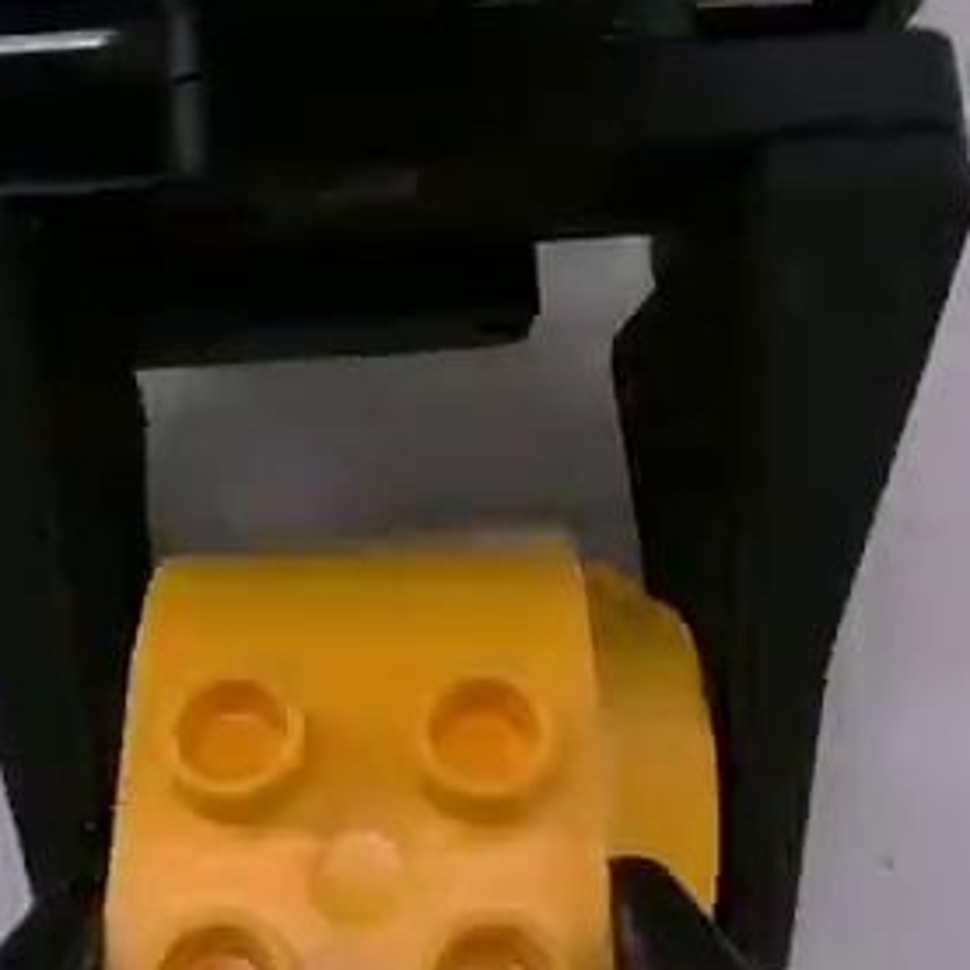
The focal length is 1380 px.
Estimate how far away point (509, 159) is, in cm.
11.7
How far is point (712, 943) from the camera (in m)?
0.08
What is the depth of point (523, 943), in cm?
8.1
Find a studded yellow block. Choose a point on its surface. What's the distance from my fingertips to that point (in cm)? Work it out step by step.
Where the fingertips would meet: at (375, 947), depth ≈ 9.5 cm
Studded yellow block: at (397, 758), depth ≈ 9.0 cm
Forward = object depth − fingertip depth = 9.0 − 9.5 = -0.5 cm
Right of the fingertips ≈ 0.1 cm
Down from the fingertips ≈ -1.4 cm
Total distance = √(forward² + right² + down²) = √((-0.5)² + 0.1² + (-1.4)²) = 1.5 cm
